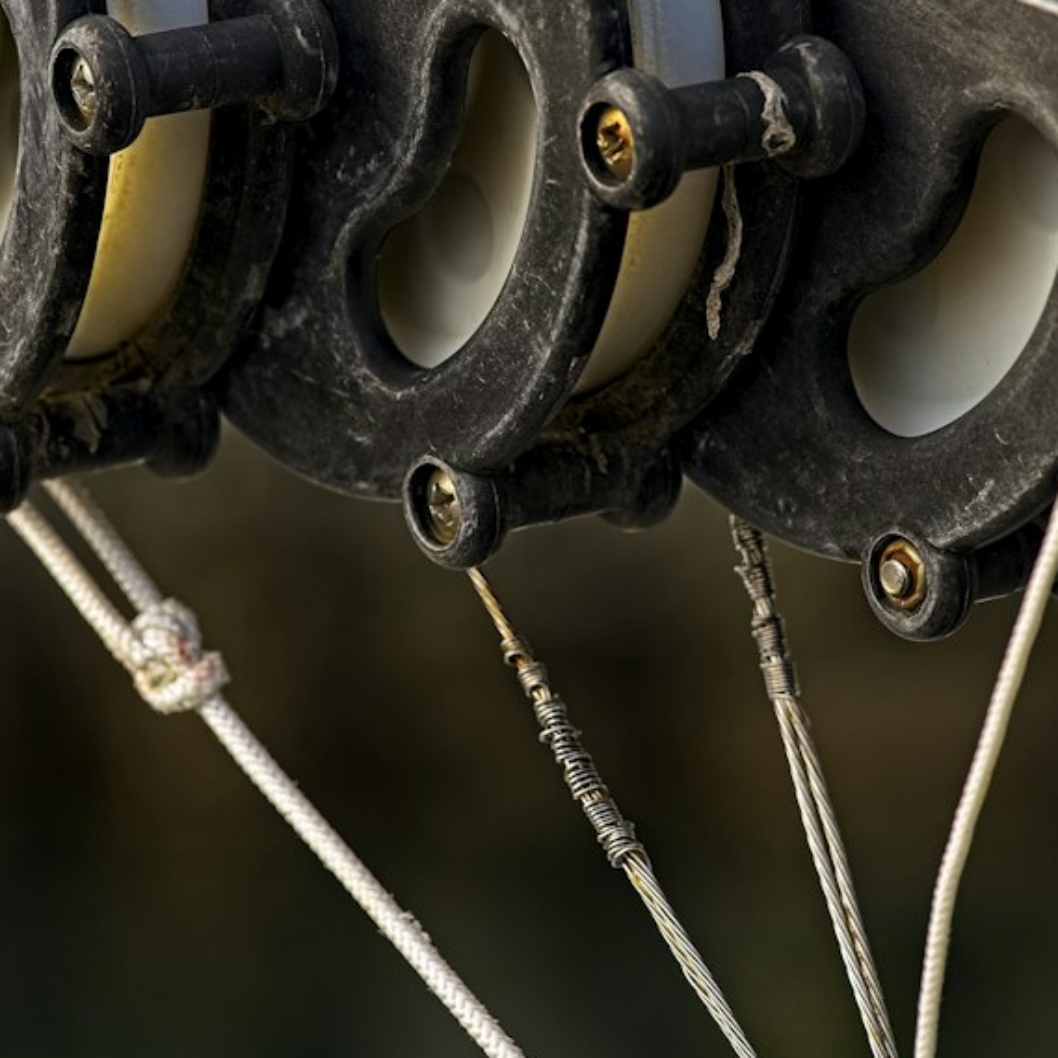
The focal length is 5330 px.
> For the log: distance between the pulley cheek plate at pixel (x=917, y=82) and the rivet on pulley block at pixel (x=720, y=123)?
Close to 2.9 cm.
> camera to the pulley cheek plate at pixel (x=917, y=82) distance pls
About 69.2 cm from the camera.
